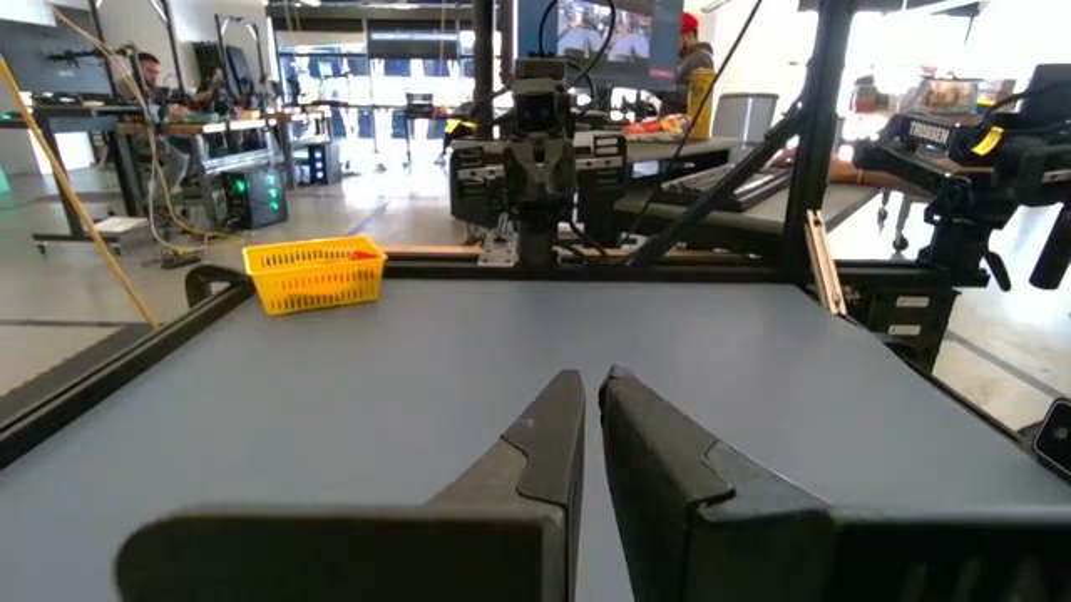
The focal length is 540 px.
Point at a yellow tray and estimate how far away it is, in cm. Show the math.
Position in the image: (313, 275)
Opposite edges: (255, 281), (384, 265)
Size in pixels = √((384 - 255)² + (281 - 265)²) = 130 px
Actual size ≈ 13.9 cm
Depth = focal length · actual size / size in pixels = 540 · 13.9 / 130 = 57.7 cm
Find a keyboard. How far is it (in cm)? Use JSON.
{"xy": [678, 193], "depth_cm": 90.6}
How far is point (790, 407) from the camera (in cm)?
44.7
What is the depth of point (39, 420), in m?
0.388
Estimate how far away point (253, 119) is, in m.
4.639
